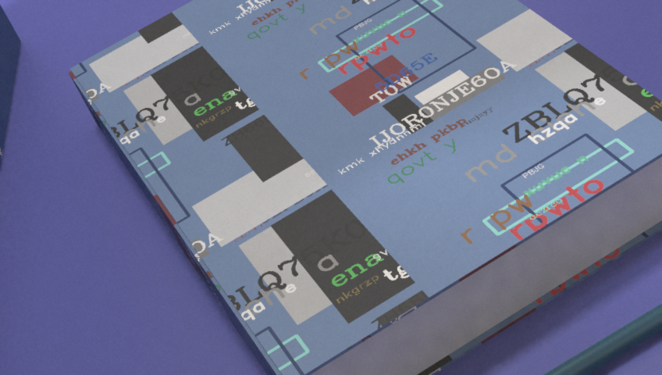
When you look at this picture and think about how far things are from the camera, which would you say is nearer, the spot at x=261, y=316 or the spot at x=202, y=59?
the spot at x=261, y=316
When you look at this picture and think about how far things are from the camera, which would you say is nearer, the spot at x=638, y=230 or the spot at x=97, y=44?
the spot at x=638, y=230
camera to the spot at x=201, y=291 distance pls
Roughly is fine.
37cm
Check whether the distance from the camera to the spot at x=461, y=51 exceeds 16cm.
yes
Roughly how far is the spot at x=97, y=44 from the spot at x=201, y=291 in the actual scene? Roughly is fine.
15cm
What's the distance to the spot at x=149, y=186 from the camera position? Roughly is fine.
38cm
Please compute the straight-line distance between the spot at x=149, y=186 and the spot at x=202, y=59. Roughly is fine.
6cm
